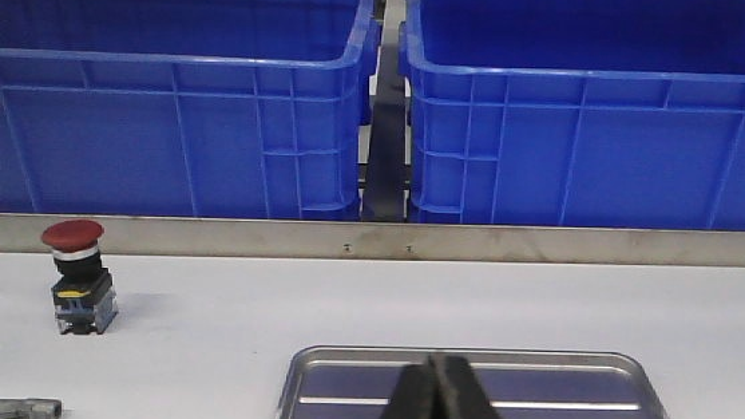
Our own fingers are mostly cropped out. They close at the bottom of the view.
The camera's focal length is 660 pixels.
Check the distance from my fingertips to the tray at (583, 411). (in millimetres) -> The tray at (583, 411) sits 325 millimeters from the gripper's fingertips.
